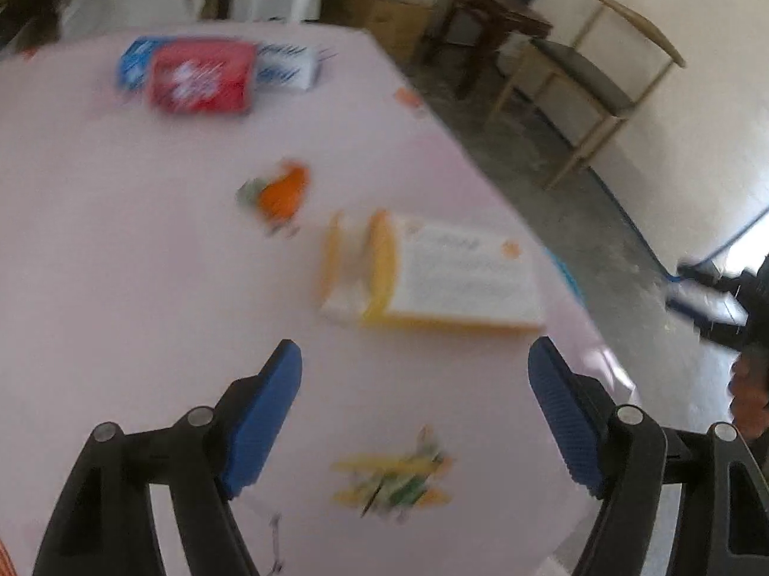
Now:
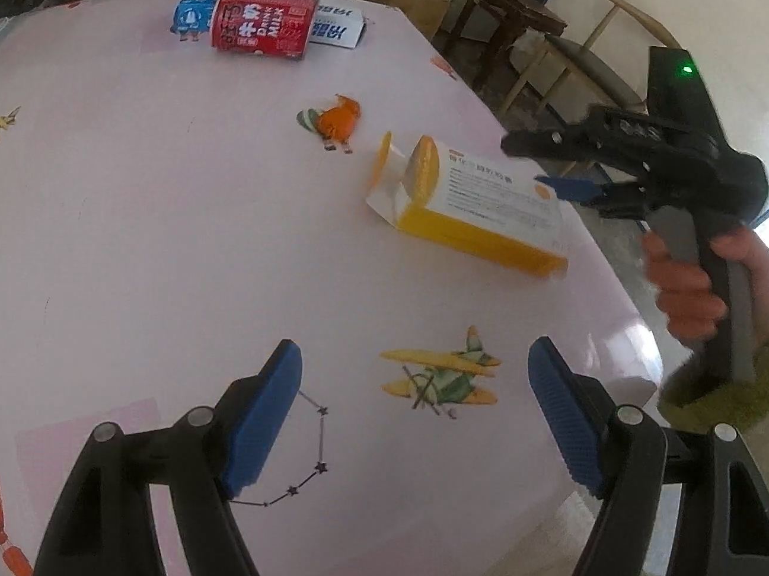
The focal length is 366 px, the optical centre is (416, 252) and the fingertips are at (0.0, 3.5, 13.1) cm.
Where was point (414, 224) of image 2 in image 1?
[370, 320]
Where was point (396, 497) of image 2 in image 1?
out of view
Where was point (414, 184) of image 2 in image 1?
[364, 277]
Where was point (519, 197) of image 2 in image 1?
[486, 265]
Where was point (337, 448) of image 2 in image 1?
[292, 548]
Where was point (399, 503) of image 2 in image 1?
out of view
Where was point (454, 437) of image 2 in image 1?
[405, 538]
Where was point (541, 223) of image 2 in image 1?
[511, 292]
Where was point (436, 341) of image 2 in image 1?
[389, 444]
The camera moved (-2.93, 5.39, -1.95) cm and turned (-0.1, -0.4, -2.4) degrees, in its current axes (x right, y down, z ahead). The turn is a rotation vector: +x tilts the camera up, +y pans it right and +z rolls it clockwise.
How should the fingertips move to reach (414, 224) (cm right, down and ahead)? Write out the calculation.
Match in image 1: (370, 320)
Lens distortion: small
Without the rotation = (370, 320) rotated by (0.1, 0.4, 2.4) degrees = (370, 317)
Disparity in y = 317 − 224 = 93 px
Pixels from centre = 317 − 252 = 65 px
Depth = (focal length × move down − pixels from centre × move ahead) ÷ disparity = (366 × 5.39 − 65 × (-1.95)) ÷ 93 = (1972.74 − (-126.75)) ÷ 93 = 2099.49 ÷ 93 = 22.6 cm
Right of the camera = (x − centre x) × depth ÷ focal length = (414 − 416) × 22.6 ÷ 366 = -0.1 cm
Down from the camera = (y − centre y) × depth ÷ focal length = (224 − 252) × 22.6 ÷ 366 = -1.7 cm
Offset = (right, down, depth) − fingertips = (-0.1, -1.7, 22.6) − (0.0, 3.5, 13.1) = (-0.1, -5.2, 9.5) cm
Between the fingers? no
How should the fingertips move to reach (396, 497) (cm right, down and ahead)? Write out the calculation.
Match in image 1: out of view, so can't triangulate
Estimated depth ≈ 14.2 cm
Right of the camera ≈ -0.9 cm
Down from the camera ≈ 11.4 cm
Offset = (right, down, depth) − fingertips = (-0.9, 11.4, 14.2) − (0.0, 3.5, 13.1) = (-0.9, 7.9, 1.1) cm
Between the fingers? no
